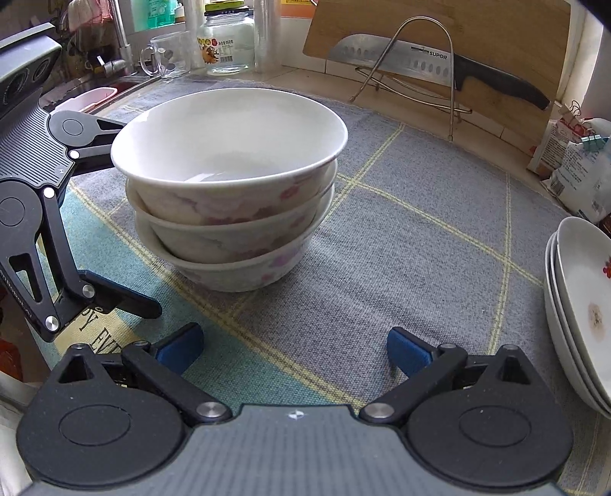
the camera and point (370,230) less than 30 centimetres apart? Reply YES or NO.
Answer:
YES.
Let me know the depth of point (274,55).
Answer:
Around 40.9 centimetres.
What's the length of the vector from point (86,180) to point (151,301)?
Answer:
Around 19.4 centimetres.
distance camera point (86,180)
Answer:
Around 22.9 centimetres.
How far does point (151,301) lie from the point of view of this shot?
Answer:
Around 14.7 centimetres.
